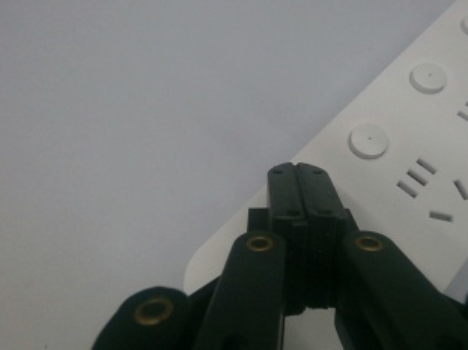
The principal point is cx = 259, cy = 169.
> Suppose the camera sits at the origin with axes x forward, y left, z up. Where, in cm, is the power strip?
(12.3, -6.4, 0.7)
> Identify the round button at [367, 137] and give its position relative to the camera as x, y, z in cm, using the axes x forward, y left, z up.
(12.5, -4.1, 1.2)
